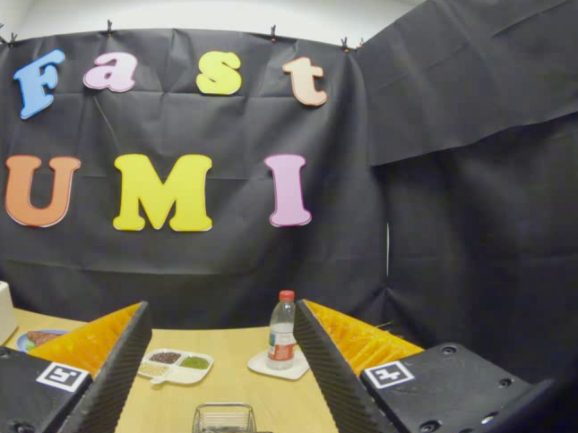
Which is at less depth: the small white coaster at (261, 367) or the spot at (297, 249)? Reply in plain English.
Of the small white coaster at (261, 367) and the spot at (297, 249), nearest the camera position is the small white coaster at (261, 367).
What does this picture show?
It shows a gripper's view of a table with a few items on it, in front of a black curtain decorated with colorful letters.
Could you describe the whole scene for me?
A two-fingered gripper with orange inner pads and black-and-white square markers reaches toward a light wooden table. On the table are a clear bottle, a divided white dish with small portions of food or grains, a blue-edged plate and a wire basket-like item. Behind it hangs a black cloth with colorful letters spelling "Fast UMI".
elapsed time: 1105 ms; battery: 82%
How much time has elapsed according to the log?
The elapsed time is 1105 ms.
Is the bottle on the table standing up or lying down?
The bottle is standing upright.
